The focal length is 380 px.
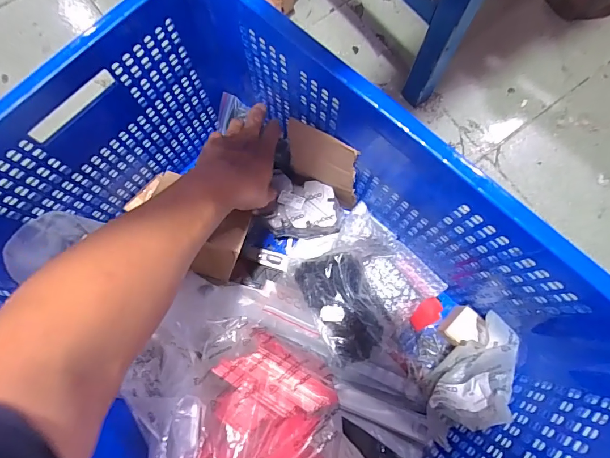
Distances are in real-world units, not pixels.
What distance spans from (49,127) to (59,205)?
4.96 inches

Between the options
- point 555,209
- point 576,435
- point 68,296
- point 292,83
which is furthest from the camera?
point 555,209

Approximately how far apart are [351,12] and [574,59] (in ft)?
1.425

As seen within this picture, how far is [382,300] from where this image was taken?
1.854 ft

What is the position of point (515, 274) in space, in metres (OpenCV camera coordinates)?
(0.217, 0.047, 0.394)

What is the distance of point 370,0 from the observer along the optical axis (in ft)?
2.488

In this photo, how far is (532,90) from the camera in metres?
0.711

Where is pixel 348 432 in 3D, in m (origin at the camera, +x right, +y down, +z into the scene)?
(0.056, 0.264, 0.493)

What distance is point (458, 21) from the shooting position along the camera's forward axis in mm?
498

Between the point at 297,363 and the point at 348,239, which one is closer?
the point at 297,363

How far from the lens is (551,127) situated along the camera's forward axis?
27.32 inches

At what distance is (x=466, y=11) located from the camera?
1.582 feet

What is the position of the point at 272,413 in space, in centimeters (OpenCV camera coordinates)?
(-3.2, 17.9, 37.1)

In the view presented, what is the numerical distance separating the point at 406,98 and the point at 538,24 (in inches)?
13.30

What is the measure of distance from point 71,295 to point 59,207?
30.9 cm

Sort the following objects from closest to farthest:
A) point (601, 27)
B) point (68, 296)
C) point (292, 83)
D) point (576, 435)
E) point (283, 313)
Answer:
1. point (68, 296)
2. point (576, 435)
3. point (292, 83)
4. point (283, 313)
5. point (601, 27)

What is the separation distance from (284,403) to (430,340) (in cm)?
29.8

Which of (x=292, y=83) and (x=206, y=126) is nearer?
(x=292, y=83)

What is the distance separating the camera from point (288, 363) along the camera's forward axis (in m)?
0.407

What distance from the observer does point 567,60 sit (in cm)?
72.8

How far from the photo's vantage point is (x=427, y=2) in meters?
0.519

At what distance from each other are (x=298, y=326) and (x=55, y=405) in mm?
327
